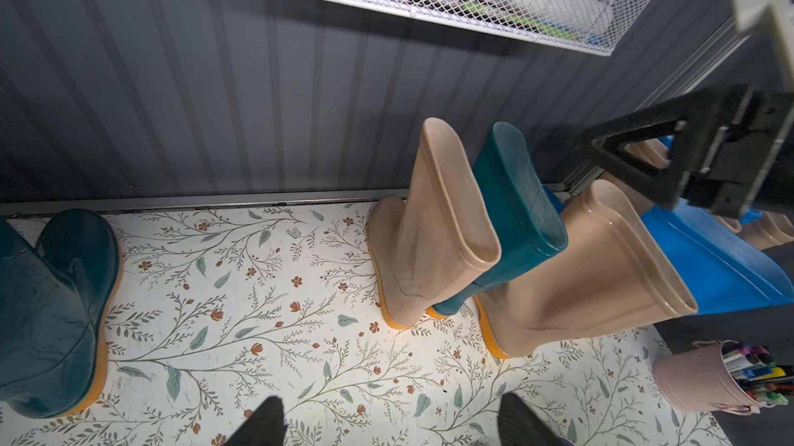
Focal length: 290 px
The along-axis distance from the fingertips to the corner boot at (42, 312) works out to 14.1 cm.
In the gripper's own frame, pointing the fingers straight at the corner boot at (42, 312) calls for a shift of 30.5 cm to the left and 8.0 cm down.
